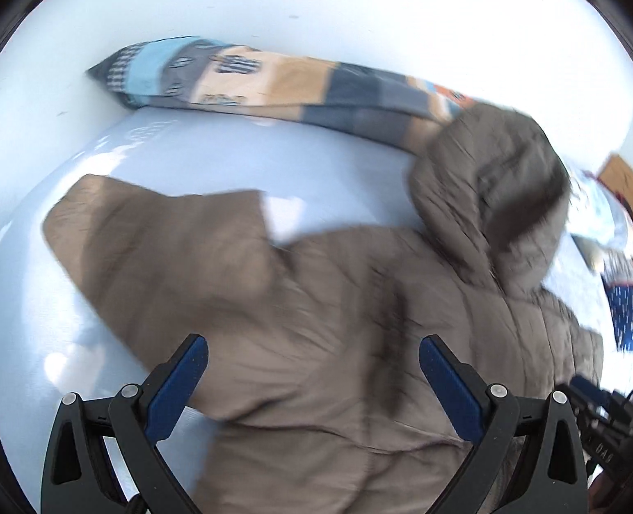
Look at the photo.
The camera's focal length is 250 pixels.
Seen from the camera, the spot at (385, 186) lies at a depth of 38.7 centimeters.
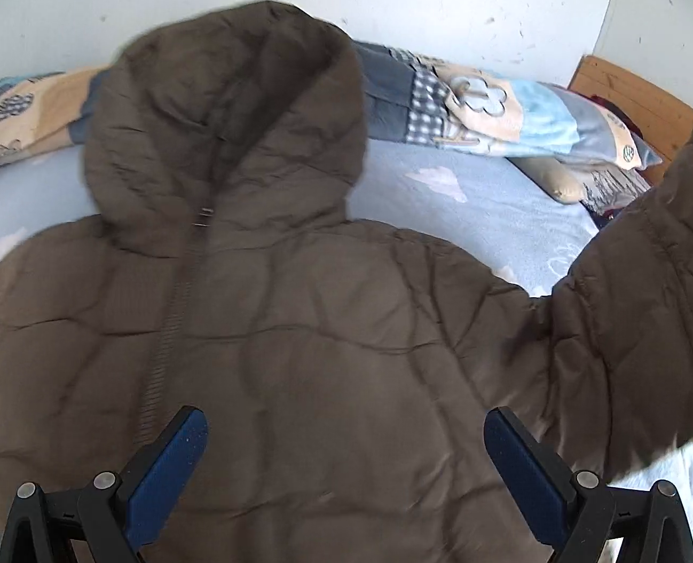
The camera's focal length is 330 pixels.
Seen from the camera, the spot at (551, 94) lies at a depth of 48.2 centimeters.
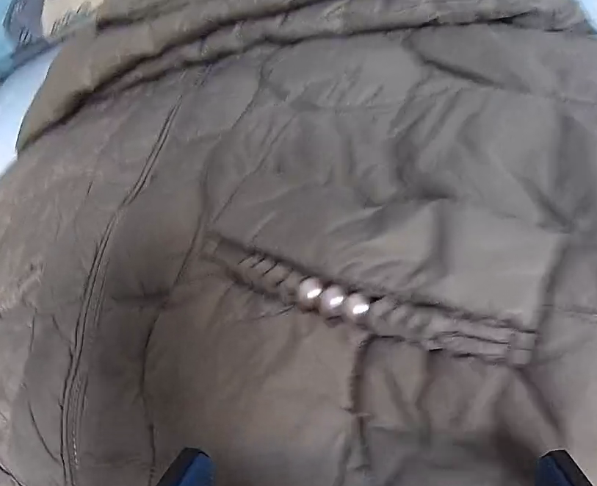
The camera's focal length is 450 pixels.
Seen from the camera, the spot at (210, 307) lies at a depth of 18.7 centimeters.
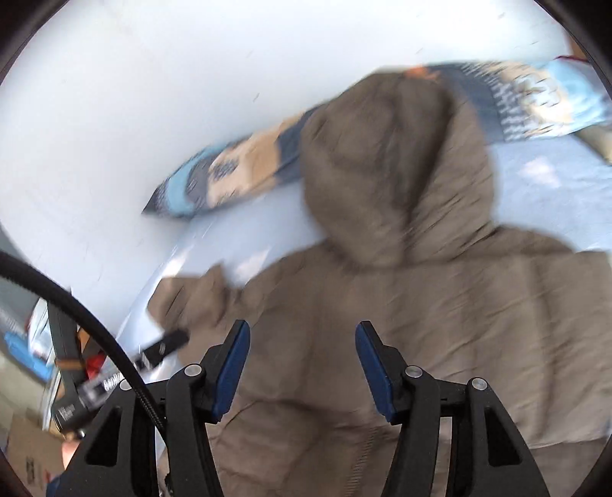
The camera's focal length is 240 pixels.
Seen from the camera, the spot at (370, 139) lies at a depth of 30.8 centimeters.
